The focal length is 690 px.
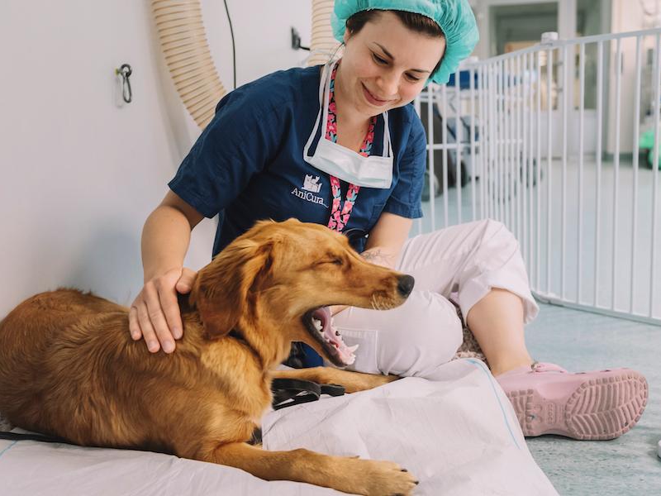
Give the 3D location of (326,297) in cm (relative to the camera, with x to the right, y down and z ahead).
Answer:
(-1, 8, 117)

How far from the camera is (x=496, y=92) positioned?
3254 mm

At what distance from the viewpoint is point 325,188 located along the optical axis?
1618 mm

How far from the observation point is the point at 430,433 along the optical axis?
1.28 m

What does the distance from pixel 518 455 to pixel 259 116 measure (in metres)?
0.87

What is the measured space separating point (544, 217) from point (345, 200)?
13.3 ft

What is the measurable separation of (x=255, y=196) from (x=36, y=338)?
0.56 meters

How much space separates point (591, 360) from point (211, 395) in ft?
4.69

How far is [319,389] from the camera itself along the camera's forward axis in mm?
1454

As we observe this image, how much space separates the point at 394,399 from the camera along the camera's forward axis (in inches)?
54.1

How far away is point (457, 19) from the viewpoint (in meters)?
1.47

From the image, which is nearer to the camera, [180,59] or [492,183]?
[180,59]

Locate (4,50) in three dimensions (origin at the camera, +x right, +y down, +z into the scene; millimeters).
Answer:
(-681, -415, 1494)

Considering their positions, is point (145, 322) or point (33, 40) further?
point (33, 40)

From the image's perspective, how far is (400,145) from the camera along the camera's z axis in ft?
5.64

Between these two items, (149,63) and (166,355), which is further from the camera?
(149,63)

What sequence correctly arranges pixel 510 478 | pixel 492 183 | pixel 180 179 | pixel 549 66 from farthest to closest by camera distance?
1. pixel 492 183
2. pixel 549 66
3. pixel 180 179
4. pixel 510 478

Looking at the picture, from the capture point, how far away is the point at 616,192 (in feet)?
8.63

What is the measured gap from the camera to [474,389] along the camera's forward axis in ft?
4.53

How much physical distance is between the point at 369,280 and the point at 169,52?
1.10 m

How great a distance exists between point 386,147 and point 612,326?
1.31 metres

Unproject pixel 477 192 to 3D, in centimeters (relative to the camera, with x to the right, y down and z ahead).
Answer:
(125, -47, 577)

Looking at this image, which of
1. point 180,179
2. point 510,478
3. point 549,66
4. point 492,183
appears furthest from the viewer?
point 492,183
